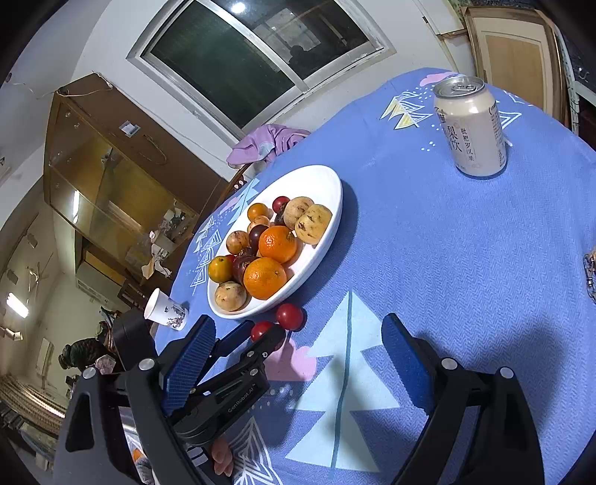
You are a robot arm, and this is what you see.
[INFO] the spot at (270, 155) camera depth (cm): 105.0
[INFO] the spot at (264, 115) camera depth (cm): 128.4
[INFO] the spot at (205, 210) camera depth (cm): 124.9
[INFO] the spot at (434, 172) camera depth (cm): 21.5
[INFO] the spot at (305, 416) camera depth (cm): 16.5
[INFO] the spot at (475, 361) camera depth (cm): 10.6
